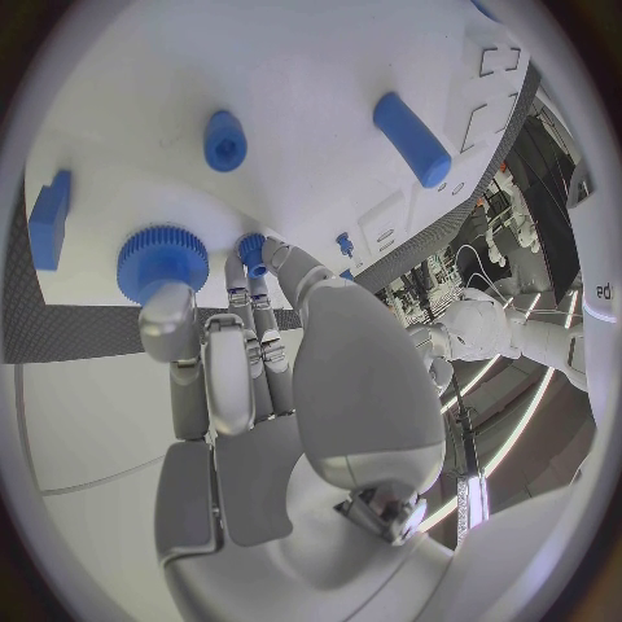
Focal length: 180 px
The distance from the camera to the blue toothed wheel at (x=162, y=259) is 0.080m.
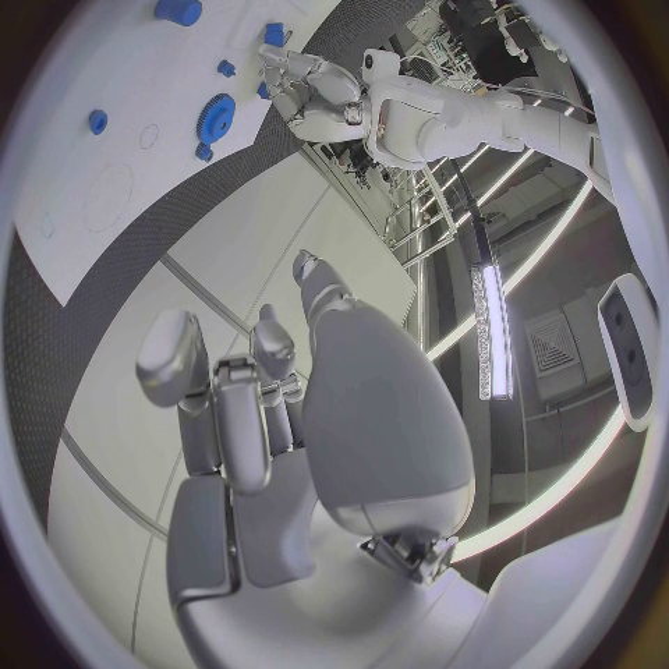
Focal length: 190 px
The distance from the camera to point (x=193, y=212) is 0.287m.
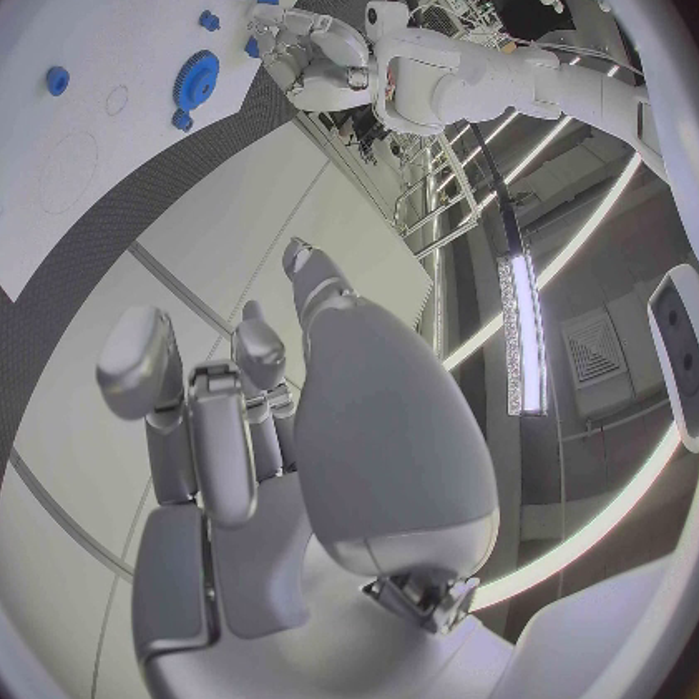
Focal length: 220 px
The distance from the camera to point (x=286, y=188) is 1.030m.
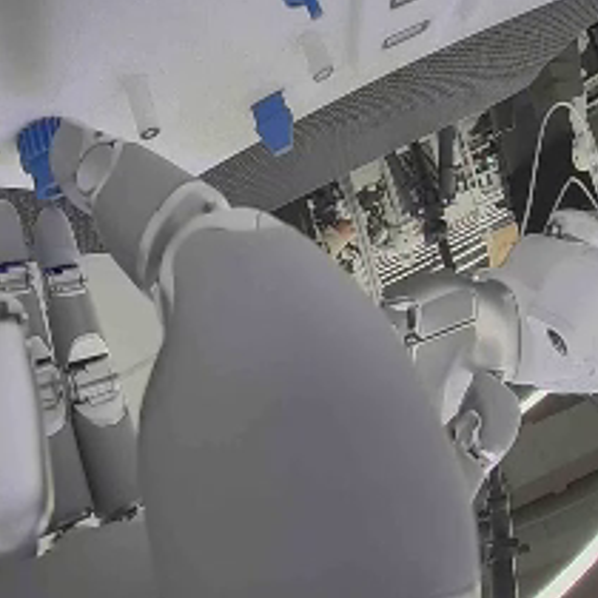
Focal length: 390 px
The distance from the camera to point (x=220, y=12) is 0.111m.
